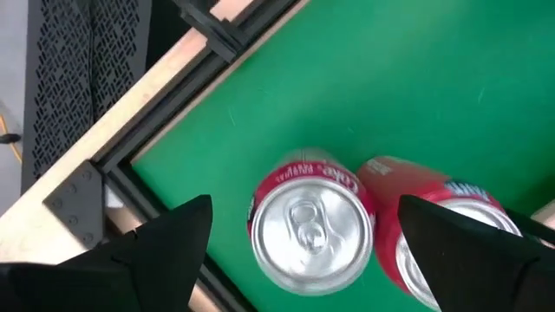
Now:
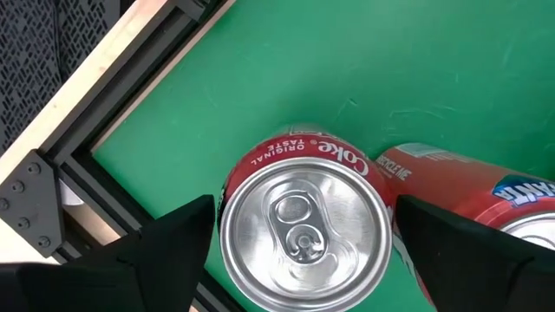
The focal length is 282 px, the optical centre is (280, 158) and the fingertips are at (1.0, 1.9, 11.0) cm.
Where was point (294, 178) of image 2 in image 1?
[305, 192]
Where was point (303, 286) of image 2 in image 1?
[309, 271]
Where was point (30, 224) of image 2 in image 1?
[78, 221]
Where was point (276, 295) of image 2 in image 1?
[290, 277]
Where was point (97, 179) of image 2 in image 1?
[136, 186]
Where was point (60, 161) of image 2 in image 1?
[107, 170]
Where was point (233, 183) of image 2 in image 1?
[261, 194]
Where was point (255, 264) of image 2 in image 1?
[276, 254]
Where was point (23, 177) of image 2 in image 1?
[76, 181]
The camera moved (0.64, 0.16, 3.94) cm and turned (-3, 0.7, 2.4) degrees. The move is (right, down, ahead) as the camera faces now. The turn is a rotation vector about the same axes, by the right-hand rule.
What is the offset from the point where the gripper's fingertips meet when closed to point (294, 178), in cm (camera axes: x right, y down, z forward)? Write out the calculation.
In image 1: (305, 192)
Lens distortion: small
Corrected for the turn = (305, 192) rotated by (3, -0.7, -2.4) degrees = (303, 176)
Parallax in x = 303 − 294 = 9 px, too small to triangulate
Depth ≈ 9.0 cm
Right of the camera = (x − centre x) × depth ÷ focal length = (294 − 280) × 9.0 ÷ 282 = 0.4 cm
Down from the camera = (y − centre y) × depth ÷ focal length = (178 − 158) × 9.0 ÷ 282 = 0.6 cm
From the fingertips = (right, down, depth) − fingertips = (0.4, 0.6, 9.0) − (1.0, 1.9, 11.0) = (-0.6, -1.3, -2.0) cm
Between the fingers? no
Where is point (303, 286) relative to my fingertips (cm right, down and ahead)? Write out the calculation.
In image 1: (309, 271)
Lens distortion: small
Corrected for the turn = (309, 271) rotated by (3, -0.7, -2.4) degrees = (309, 253)
Parallax in y = 253 − 286 = -33 px
Pixels from centre = 253 − 158 = 95 px
Depth = (focal length × move down − pixels from centre × move ahead) ÷ parallax = (282 × 0.16 − 95 × 3.94) ÷ (-33) = (45.12 − 374.3) ÷ (-33) = -329.18 ÷ (-33) = 10.0 cm
Right of the camera = (x − centre x) × depth ÷ focal length = (303 − 280) × 10.0 ÷ 282 = 0.8 cm
Down from the camera = (y − centre y) × depth ÷ focal length = (286 − 158) × 10.0 ÷ 282 = 4.5 cm
From the fingertips = (right, down, depth) − fingertips = (0.8, 4.5, 10.0) − (1.0, 1.9, 11.0) = (-0.2, 2.6, -1.0) cm
Between the fingers? no
